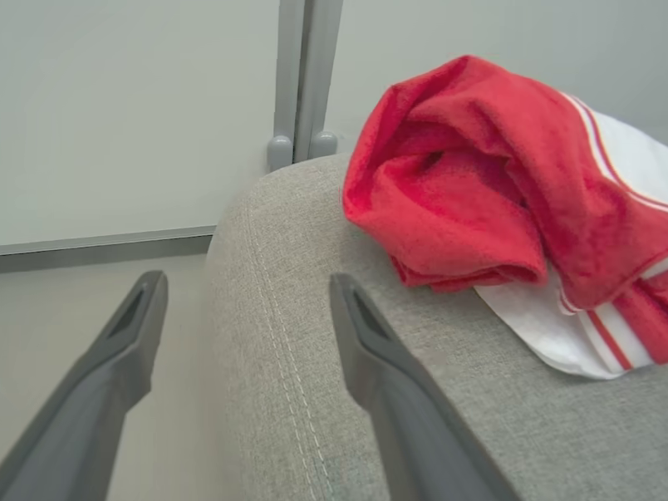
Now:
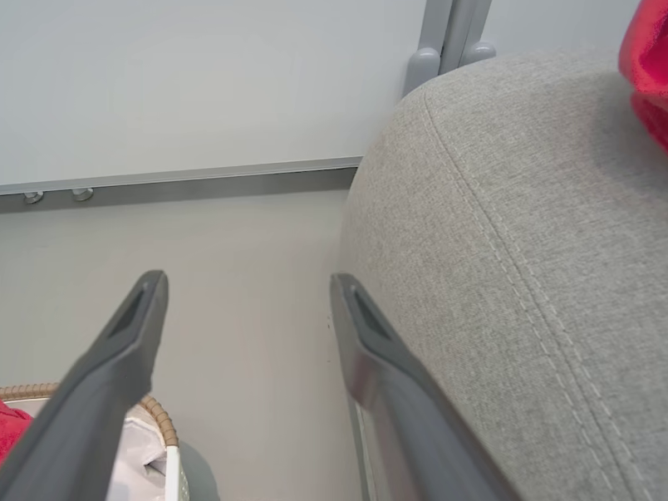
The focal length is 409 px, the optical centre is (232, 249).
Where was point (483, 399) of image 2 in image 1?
[257, 453]
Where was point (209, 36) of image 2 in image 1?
[89, 123]
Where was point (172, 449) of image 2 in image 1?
out of view
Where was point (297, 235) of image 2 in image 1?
[183, 297]
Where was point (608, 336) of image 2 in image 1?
[327, 398]
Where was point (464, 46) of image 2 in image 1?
[310, 135]
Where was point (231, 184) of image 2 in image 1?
[123, 249]
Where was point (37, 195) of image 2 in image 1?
out of view
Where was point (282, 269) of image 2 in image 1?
[168, 331]
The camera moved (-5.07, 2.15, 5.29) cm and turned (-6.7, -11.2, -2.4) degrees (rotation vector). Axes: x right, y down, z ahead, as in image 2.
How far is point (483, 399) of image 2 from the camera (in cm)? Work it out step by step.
Same point in image 1: (257, 453)
Lens distortion: small
Corrected for the turn = (257, 453) rotated by (6.7, 11.2, 2.4) degrees = (328, 404)
Parallax in x = 328 - 483 = -155 px
Pixels from centre = 328 - 232 = 96 px
Depth = (focal length * move right - pixels from centre * move ahead) / parallax = (409 * (-5.07) - 96 * 5.29) / (-155) = (-2073.63 - 507.84) / (-155) = -2581.47 / (-155) = 16.7 cm
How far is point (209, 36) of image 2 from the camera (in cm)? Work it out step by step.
Same point in image 1: (89, 123)
Lens distortion: small
Corrected for the turn = (89, 123) rotated by (6.7, 11.2, 2.4) degrees = (176, 71)
Parallax in y = 71 - 36 = 35 px
Pixels from centre = 71 - 249 = -178 px
Depth = (focal length * move down - pixels from centre * move ahead) / parallax = (409 * 2.15 - (-178) * 5.29) / 35 = (879.35 - (-941.62)) / 35 = 1820.97 / 35 = 52.0 cm
